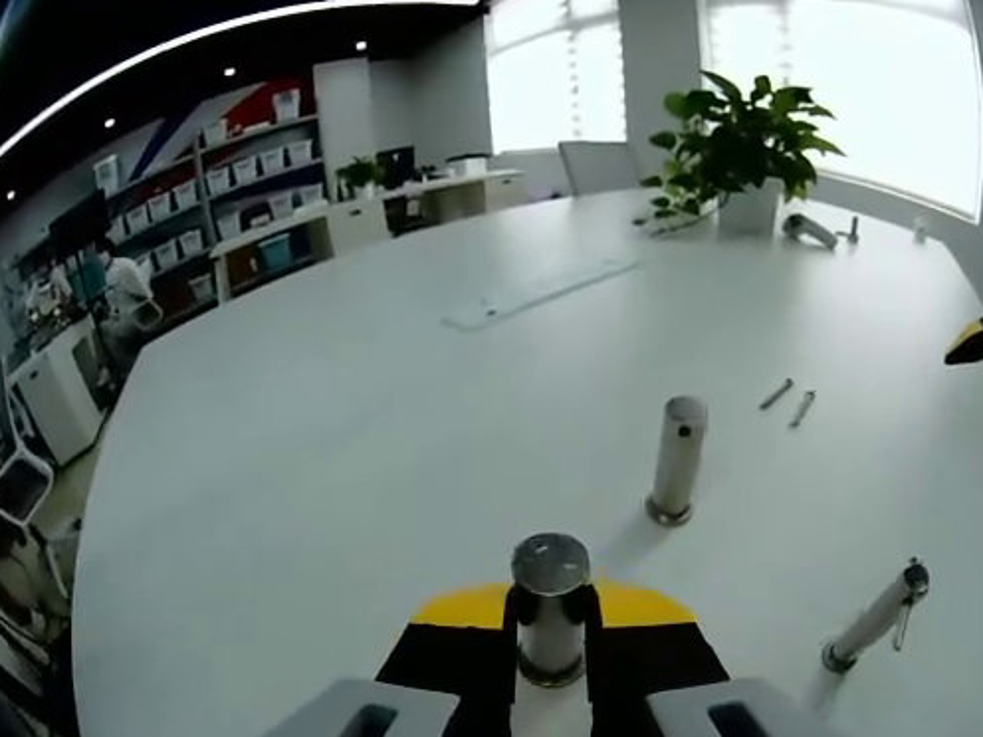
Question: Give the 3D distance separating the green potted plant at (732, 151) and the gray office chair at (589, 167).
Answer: 704mm.

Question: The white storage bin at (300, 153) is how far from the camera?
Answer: 3558mm.

